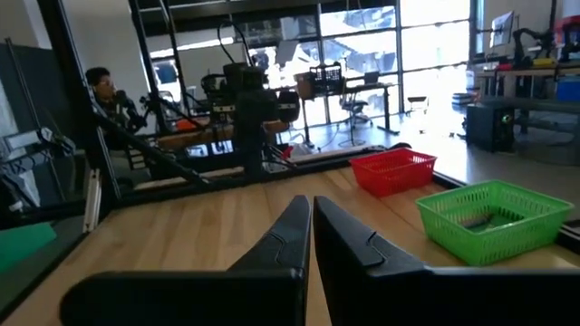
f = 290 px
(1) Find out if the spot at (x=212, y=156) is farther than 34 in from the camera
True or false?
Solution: True.
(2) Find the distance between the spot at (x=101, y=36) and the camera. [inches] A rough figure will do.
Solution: 127
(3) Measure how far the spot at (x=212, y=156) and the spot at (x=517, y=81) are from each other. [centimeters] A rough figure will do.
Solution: 361
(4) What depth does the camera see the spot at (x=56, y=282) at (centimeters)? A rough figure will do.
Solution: 44
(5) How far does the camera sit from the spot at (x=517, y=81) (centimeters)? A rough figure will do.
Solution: 333
